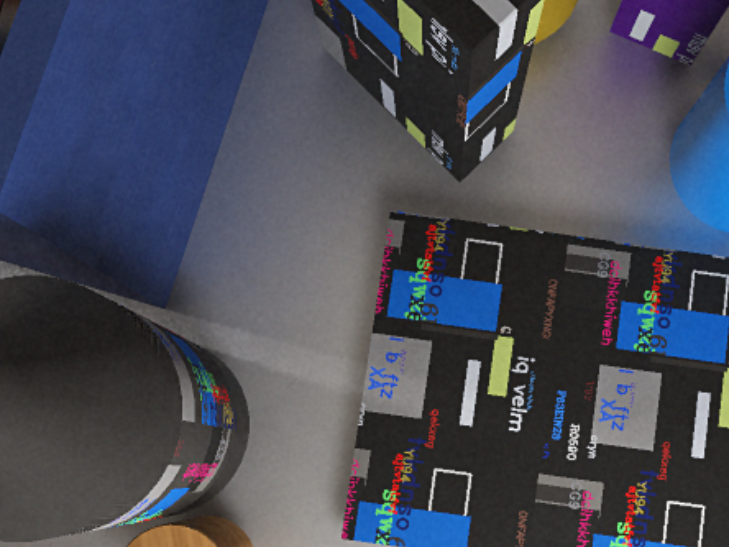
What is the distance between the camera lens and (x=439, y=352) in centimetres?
54.9

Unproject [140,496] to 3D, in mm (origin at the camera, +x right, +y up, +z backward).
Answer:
(-68, -68, -399)

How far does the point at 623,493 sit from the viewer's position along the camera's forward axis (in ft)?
1.758

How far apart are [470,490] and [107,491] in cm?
21.1

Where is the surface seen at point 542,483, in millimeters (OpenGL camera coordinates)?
(75, -89, -538)

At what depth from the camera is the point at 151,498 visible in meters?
0.419

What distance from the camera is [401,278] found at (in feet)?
1.819

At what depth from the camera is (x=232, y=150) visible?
57.7 centimetres

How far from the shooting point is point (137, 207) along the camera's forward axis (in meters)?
0.480

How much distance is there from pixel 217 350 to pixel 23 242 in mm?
146

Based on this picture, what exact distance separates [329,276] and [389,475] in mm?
91

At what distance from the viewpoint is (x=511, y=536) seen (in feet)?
1.758

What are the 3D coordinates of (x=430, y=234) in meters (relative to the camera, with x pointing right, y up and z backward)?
(0.029, 0.017, -0.557)

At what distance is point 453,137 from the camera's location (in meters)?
0.505

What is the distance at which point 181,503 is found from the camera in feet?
1.602
